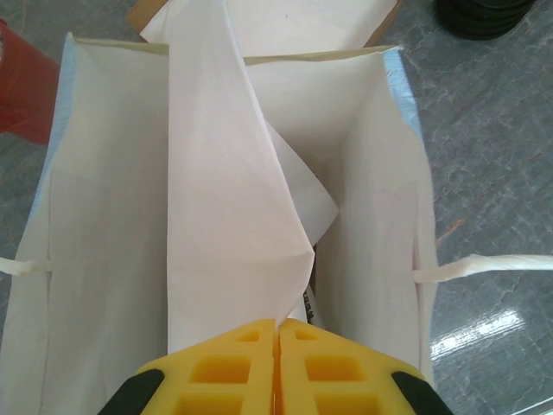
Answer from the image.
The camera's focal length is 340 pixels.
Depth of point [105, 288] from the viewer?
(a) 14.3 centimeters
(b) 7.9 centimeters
a
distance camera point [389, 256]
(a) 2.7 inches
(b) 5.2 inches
b
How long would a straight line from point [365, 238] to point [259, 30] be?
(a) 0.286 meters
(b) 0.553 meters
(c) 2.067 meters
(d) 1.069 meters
a
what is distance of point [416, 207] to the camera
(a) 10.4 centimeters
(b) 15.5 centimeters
a
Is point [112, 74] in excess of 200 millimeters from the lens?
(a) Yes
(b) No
b
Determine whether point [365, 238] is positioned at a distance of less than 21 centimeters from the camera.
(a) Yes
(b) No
a
